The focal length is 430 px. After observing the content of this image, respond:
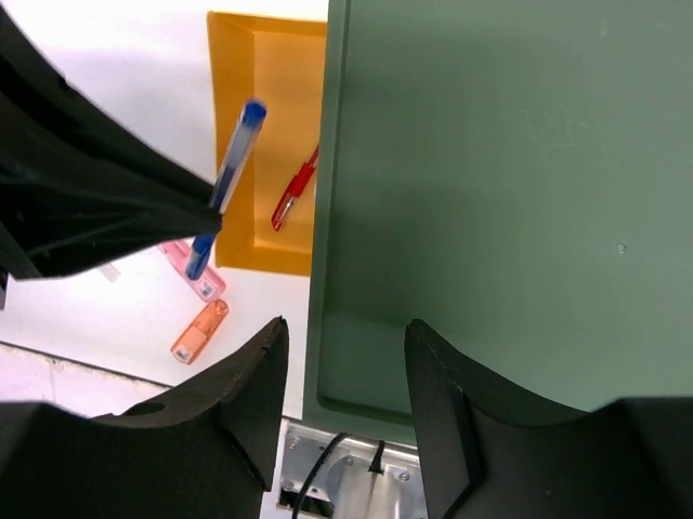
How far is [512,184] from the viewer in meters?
0.14

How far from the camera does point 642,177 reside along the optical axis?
12.9 centimetres

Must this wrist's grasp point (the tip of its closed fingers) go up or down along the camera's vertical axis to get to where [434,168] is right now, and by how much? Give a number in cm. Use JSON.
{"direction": "up", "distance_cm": 5.3}

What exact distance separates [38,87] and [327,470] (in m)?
0.40

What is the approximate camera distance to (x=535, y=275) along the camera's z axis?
0.14 meters

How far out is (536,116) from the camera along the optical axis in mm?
128

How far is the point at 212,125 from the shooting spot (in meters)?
0.37

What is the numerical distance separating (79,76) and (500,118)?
1.309 ft

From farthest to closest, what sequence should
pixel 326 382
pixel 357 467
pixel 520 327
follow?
pixel 357 467, pixel 326 382, pixel 520 327

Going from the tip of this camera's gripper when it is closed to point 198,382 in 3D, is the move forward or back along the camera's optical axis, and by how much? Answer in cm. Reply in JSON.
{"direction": "back", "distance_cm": 5.9}

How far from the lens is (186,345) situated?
0.43 m

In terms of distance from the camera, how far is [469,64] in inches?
4.98

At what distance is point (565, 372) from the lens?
153mm

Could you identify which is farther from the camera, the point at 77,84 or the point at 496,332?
the point at 77,84

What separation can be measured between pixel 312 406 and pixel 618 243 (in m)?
0.13

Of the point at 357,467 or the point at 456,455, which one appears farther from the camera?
the point at 357,467

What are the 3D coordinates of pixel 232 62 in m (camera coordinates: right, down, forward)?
(-0.090, -0.149, 0.311)

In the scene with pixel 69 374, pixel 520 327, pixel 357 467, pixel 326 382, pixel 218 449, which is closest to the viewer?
pixel 218 449

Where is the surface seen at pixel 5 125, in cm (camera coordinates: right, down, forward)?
(-10.1, -4.0, 12.2)

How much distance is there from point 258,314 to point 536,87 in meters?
0.34

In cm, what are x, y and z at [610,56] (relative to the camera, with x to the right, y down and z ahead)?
(7.3, -6.0, 12.1)

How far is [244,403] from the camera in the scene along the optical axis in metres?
0.09

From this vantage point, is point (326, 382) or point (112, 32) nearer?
point (326, 382)

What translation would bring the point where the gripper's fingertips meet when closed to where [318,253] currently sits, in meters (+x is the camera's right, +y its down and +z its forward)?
(-0.010, -0.026, 0.003)

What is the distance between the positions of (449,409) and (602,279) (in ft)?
0.29

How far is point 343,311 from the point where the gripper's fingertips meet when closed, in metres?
0.01

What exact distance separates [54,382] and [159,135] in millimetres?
329
